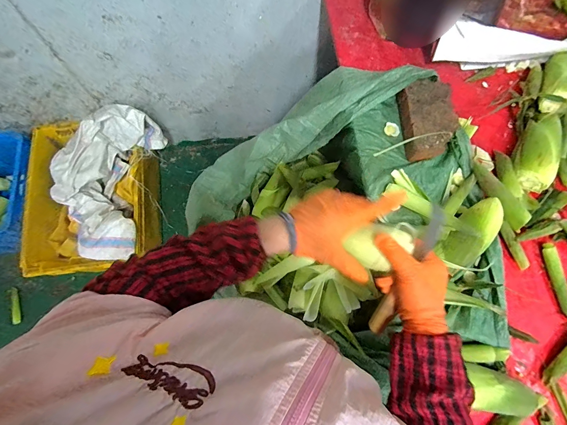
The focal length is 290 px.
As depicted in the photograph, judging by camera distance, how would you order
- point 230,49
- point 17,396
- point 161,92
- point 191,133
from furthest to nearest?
point 191,133 > point 161,92 > point 230,49 > point 17,396

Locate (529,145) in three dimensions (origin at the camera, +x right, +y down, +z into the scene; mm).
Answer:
(544, -148, 640)

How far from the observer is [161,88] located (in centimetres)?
109.1

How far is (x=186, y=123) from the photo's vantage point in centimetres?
131.0

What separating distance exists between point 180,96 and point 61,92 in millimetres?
418

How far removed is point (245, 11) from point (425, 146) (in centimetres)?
64.4

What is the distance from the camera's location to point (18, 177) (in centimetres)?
114.4

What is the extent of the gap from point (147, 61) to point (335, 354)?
1.06 metres

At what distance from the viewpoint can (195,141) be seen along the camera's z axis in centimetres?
143.6

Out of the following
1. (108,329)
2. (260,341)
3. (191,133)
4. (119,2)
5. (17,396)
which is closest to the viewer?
(17,396)

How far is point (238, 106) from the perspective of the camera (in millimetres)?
1235

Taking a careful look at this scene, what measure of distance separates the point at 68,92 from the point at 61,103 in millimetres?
77

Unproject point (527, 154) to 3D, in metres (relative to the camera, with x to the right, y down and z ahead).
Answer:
(0.532, -0.127, 0.632)

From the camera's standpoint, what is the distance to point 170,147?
1449 millimetres

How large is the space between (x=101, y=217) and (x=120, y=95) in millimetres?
466

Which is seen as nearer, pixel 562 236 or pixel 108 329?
pixel 108 329

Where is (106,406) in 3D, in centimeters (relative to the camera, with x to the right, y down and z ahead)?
(-12.1, 13.3, 19.8)

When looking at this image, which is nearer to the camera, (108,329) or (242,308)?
(108,329)

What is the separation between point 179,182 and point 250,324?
1.29 m

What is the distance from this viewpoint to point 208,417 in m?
0.21

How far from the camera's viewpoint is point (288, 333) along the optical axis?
31.7cm

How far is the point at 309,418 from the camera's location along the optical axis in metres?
0.22

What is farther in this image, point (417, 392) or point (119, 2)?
point (119, 2)
